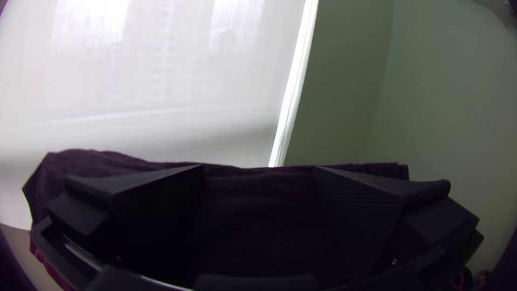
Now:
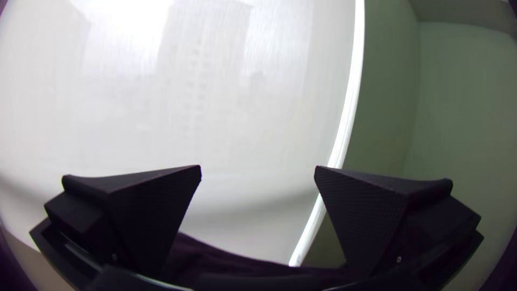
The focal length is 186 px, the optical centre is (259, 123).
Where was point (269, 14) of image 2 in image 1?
out of view
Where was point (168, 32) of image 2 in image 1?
out of view
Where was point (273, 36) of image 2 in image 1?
out of view
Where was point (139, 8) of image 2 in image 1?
out of view
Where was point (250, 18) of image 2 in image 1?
out of view
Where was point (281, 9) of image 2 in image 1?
out of view
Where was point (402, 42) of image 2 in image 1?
out of view
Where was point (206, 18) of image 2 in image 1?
out of view
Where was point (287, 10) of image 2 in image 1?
out of view
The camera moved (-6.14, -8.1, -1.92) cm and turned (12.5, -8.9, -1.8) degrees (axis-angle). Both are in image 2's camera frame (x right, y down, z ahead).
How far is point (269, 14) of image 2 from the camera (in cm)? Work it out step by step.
Match in image 1: out of view, so can't triangulate
Depth by eye ~ 34.3 cm
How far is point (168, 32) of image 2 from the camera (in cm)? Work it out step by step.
Match in image 1: out of view, so can't triangulate
Depth by eye ~ 26.4 cm
